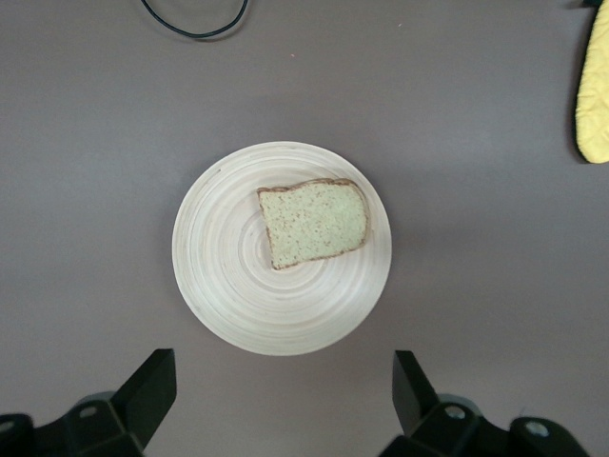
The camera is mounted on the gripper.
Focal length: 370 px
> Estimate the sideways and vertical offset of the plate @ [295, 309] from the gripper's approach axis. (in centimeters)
Go 0.8 cm to the left and 8.6 cm down.
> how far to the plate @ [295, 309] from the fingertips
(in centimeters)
38.8 cm, roughly.
